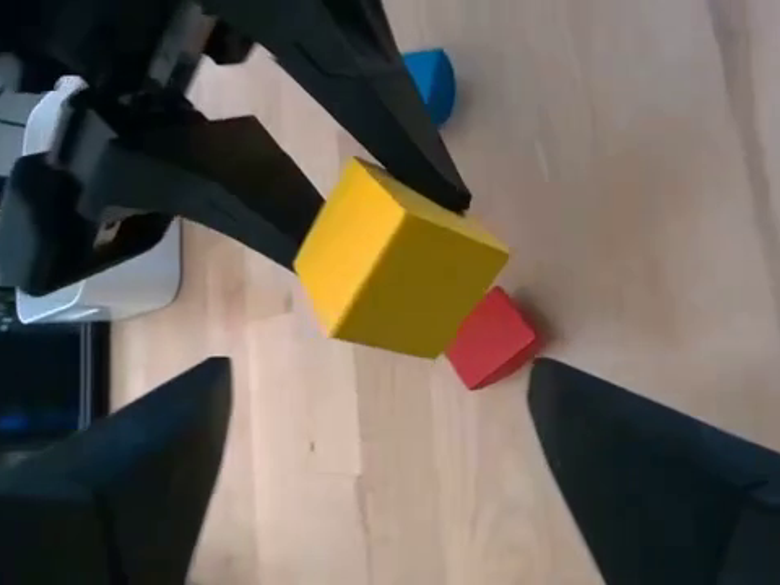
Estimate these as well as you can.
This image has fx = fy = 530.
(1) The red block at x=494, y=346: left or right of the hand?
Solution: right
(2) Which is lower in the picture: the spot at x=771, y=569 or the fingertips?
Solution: The spot at x=771, y=569 is lower in the picture.
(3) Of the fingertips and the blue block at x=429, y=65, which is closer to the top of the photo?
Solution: The blue block at x=429, y=65 is closer to the top edge than the fingertips.
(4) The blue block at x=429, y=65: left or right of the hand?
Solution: right
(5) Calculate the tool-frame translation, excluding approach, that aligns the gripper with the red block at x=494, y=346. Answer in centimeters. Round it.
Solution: It's 6 centimeters to the right and 4 centimeters down in the gripper's frame.
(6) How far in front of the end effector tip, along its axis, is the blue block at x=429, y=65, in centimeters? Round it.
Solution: About 18 centimeters, forward only.
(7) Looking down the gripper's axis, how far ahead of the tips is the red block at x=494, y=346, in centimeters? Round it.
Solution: Still 11 centimeters.
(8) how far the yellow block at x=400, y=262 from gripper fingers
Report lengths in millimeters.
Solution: Estimated at 28 millimeters.
